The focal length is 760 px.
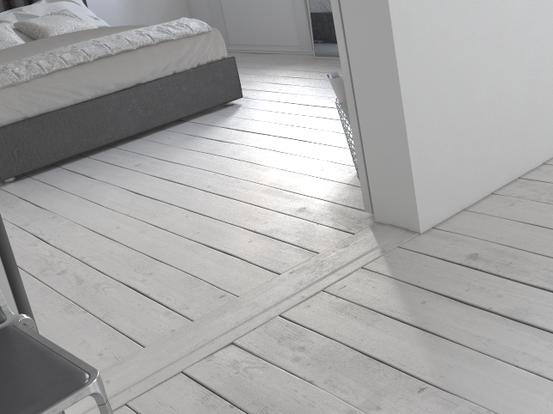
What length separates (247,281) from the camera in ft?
8.43

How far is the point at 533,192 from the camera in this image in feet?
9.14

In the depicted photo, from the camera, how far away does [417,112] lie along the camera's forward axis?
2533 millimetres

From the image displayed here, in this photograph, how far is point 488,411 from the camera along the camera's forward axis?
1.71 metres

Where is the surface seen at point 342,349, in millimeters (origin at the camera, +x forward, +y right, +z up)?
(2069, 179, -381)

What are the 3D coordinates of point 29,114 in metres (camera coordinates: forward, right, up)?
(4.24, -1.35, 0.51)

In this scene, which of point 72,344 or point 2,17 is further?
point 2,17

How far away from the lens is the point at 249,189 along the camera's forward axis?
3425 mm

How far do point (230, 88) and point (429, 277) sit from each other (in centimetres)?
293

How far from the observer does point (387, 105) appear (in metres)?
2.54

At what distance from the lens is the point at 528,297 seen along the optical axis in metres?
2.13

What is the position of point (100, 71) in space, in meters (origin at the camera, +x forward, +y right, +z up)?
(4.41, -1.01, 0.78)

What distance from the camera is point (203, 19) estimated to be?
743 centimetres

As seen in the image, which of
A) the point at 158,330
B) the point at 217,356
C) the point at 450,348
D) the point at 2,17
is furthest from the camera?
the point at 2,17

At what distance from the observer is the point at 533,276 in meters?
2.23

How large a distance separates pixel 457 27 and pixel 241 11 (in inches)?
180

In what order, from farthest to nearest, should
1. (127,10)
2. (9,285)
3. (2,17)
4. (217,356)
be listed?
(127,10) → (2,17) → (217,356) → (9,285)

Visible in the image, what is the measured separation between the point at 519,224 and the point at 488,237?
132 mm

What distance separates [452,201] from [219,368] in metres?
1.11

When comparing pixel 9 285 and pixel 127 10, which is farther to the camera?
pixel 127 10

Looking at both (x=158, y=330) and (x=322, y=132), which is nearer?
(x=158, y=330)

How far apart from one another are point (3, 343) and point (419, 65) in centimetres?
159

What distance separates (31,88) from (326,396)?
2966 mm
